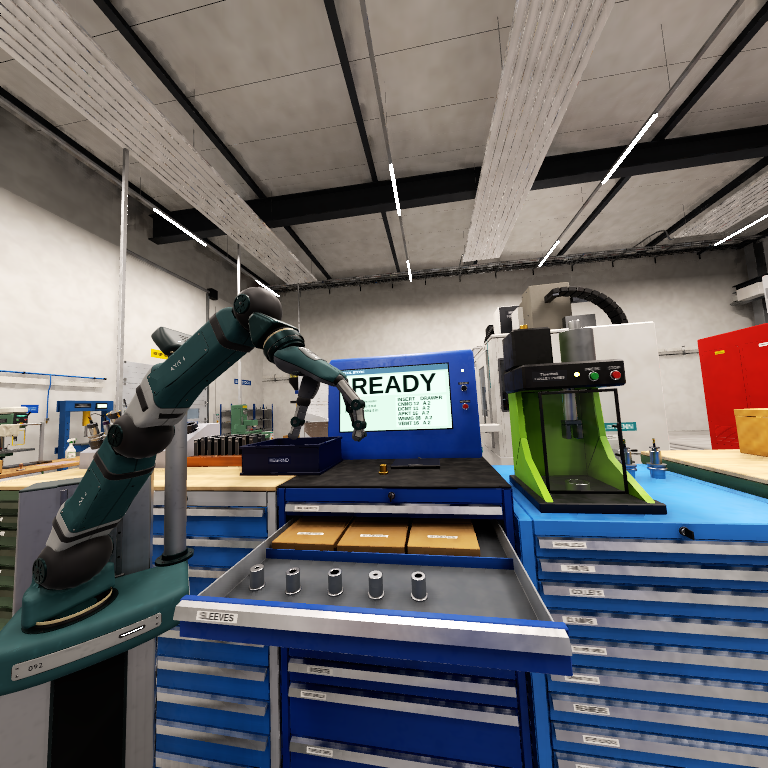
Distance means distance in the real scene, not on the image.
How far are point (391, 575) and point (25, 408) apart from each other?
799.9 centimetres

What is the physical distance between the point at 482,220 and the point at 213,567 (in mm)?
8939

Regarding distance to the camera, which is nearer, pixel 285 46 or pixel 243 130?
pixel 285 46

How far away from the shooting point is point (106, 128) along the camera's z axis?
4752 mm

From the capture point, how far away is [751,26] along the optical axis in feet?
14.649

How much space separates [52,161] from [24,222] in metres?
1.721

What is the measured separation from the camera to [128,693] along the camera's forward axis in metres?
0.718

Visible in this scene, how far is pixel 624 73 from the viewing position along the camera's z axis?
5.169 metres

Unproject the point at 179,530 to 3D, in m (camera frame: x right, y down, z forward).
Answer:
(-0.575, 0.412, 0.800)

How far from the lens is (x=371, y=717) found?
88.5 cm

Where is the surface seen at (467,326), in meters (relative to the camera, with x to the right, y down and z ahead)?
(3.617, -2.491, 12.338)

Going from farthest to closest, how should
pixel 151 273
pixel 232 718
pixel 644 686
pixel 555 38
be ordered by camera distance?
pixel 151 273 → pixel 555 38 → pixel 232 718 → pixel 644 686

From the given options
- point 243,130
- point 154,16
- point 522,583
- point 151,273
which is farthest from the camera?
point 151,273

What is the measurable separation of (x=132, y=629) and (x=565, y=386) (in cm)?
129.9

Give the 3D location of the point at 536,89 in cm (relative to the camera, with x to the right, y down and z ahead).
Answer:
(238.5, -460.5, 445.4)

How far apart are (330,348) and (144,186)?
7.809 m

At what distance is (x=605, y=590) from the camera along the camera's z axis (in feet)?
2.537

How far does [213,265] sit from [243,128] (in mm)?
6119

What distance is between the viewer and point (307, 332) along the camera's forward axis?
13.583m

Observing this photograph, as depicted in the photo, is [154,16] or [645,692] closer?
[645,692]

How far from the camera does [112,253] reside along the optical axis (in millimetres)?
7455

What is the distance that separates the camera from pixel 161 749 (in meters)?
0.994

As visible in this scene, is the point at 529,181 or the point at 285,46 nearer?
the point at 285,46
